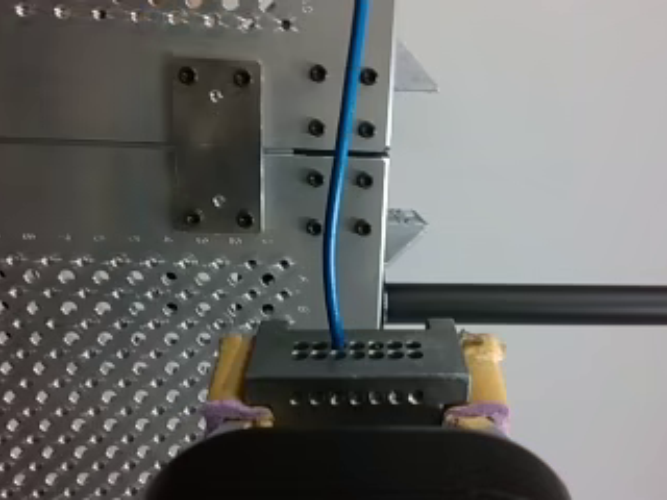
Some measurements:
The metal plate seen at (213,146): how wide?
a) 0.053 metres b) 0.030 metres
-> a)
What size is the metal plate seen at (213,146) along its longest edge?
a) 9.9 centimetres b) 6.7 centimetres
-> a)
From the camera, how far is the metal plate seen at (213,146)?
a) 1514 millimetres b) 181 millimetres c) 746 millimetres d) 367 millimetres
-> d)
